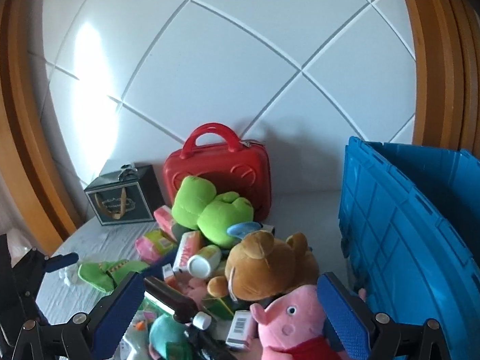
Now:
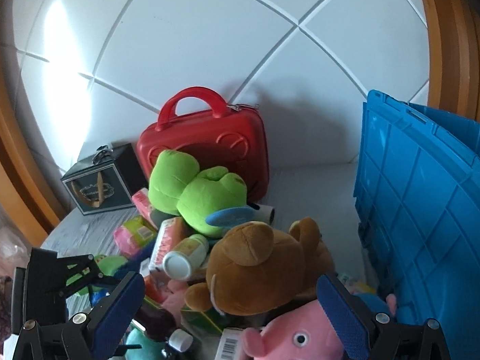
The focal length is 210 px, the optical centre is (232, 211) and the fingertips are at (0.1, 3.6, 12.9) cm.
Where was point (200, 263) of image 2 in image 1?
[216, 266]
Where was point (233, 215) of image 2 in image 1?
[246, 227]
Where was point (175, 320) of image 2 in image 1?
[197, 306]
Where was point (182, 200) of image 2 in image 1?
[202, 216]
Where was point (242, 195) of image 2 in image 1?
[250, 215]
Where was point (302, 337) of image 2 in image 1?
[292, 309]
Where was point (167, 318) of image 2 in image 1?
[191, 304]
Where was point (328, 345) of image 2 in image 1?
[311, 314]
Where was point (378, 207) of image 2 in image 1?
[352, 225]
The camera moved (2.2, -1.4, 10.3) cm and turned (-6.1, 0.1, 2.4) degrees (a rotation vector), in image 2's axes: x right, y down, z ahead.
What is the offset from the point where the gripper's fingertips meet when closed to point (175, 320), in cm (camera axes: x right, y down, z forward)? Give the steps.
In image 1: (197, 306)
Lens distortion: too large to triangulate
Depth: about 24.6 cm
Right of the camera: about -7.5 cm
Down from the camera: about 14.6 cm
Offset = (right, down, depth) - fingertips = (-7.5, 14.6, 24.6) - (0.1, 3.6, 12.9) = (-7.6, 11.0, 11.7) cm
Between the fingers? no
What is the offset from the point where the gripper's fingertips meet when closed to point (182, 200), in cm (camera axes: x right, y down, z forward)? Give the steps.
In image 1: (202, 216)
Lens distortion: too large to triangulate
Depth: about 37.4 cm
Right of the camera: about -9.1 cm
Down from the camera: about -2.0 cm
Offset = (right, down, depth) - fingertips = (-9.1, -2.0, 37.4) - (0.1, 3.6, 12.9) = (-9.2, -5.6, 24.5) cm
Between the fingers? no
